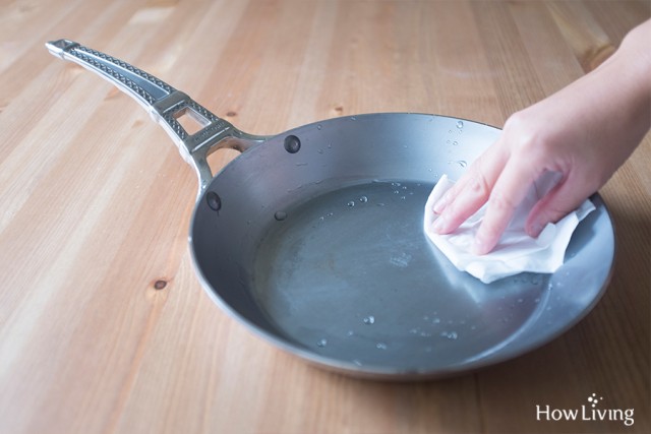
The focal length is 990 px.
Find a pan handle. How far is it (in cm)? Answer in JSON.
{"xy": [162, 107], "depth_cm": 67.7}
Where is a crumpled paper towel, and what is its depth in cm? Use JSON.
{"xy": [510, 242], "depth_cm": 61.8}
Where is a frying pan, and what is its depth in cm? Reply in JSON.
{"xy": [355, 239], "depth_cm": 64.6}
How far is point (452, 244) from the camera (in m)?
0.625
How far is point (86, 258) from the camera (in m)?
0.646
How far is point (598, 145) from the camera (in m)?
0.569
